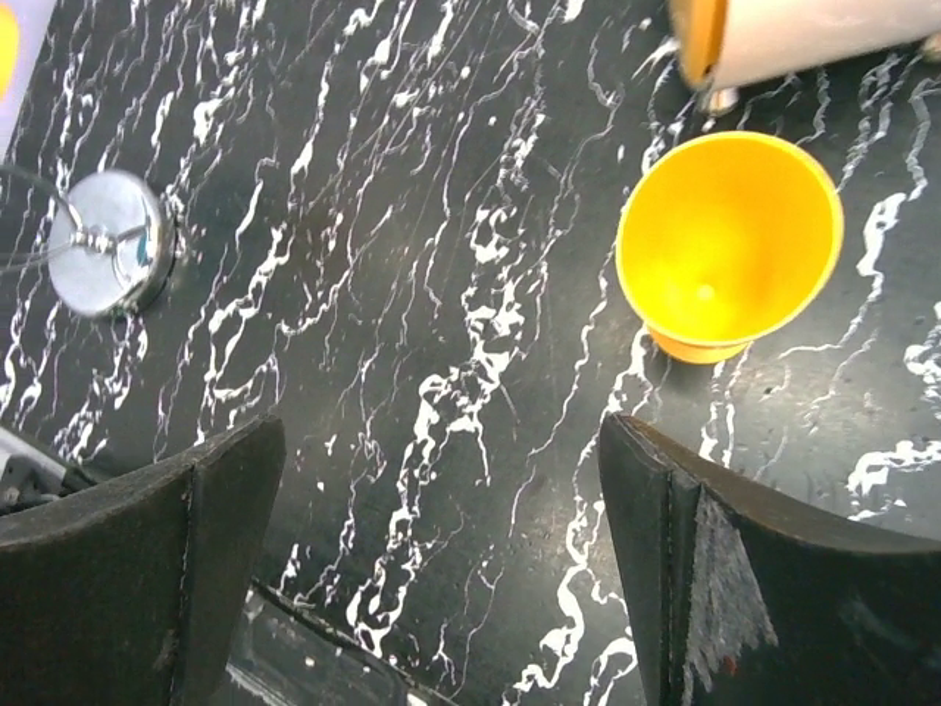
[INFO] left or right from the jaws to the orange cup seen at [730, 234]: right
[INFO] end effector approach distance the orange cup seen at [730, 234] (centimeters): 14.0
